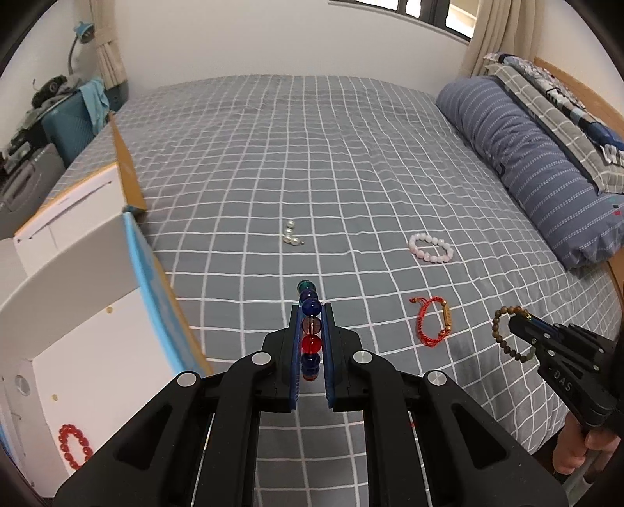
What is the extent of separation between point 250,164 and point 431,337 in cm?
45.6

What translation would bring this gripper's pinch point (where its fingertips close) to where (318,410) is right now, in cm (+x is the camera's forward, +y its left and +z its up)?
(7.8, -0.8, -12.3)

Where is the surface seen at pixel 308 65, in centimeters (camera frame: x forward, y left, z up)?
(80.5, 0.9, 83.3)

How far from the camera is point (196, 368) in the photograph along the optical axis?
6.22 inches

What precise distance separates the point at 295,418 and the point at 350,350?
180mm

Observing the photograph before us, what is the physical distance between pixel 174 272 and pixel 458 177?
66.9 cm

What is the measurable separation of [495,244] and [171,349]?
529 millimetres

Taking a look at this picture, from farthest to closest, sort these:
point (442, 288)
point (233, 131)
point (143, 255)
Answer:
point (233, 131)
point (442, 288)
point (143, 255)

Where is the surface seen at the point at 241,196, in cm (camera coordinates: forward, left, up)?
(39.8, 12.1, 10.4)

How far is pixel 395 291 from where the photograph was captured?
299 mm

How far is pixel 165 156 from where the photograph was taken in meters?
0.493

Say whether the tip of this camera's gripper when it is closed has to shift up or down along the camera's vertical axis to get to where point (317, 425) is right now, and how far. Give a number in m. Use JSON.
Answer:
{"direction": "down", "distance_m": 0.136}

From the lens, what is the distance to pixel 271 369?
0.070 m

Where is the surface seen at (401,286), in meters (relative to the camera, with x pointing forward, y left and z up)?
(0.305, -0.121, -0.040)

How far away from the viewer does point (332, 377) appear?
70mm

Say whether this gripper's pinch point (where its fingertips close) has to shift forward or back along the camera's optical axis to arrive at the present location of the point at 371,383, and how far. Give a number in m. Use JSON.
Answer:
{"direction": "back", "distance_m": 0.068}

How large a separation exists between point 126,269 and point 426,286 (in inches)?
15.63

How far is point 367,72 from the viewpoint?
0.830 m

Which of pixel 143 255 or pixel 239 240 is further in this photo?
pixel 239 240

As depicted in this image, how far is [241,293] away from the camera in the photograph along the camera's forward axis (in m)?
0.281

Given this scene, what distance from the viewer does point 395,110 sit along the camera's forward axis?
2.442 feet

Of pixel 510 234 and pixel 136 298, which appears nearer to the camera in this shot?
pixel 136 298

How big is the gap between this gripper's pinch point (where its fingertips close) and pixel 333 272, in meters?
0.184

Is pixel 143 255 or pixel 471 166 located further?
pixel 471 166

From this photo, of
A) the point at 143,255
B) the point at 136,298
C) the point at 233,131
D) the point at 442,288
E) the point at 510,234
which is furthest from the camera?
the point at 233,131

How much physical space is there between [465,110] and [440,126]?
0.131 metres

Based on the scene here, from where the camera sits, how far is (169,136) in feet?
1.844
